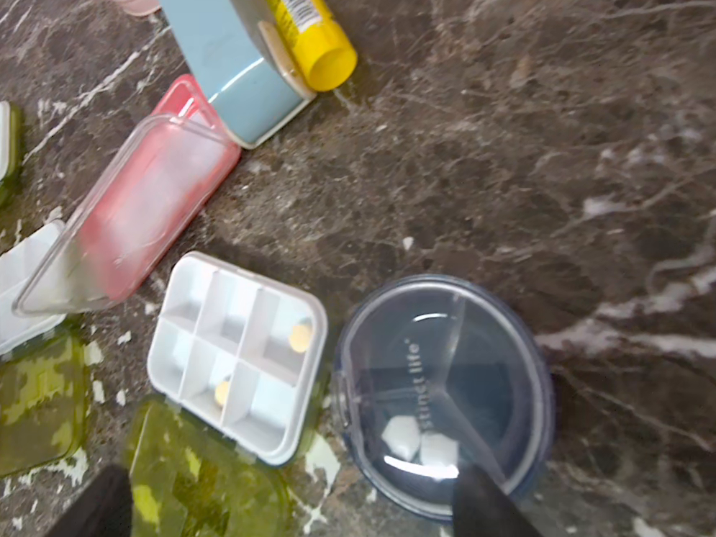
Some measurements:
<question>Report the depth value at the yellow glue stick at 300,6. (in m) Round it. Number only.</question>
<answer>0.21</answer>
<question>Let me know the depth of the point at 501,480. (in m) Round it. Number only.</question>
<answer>0.16</answer>
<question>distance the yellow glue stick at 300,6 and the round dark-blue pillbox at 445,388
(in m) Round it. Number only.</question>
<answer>0.16</answer>
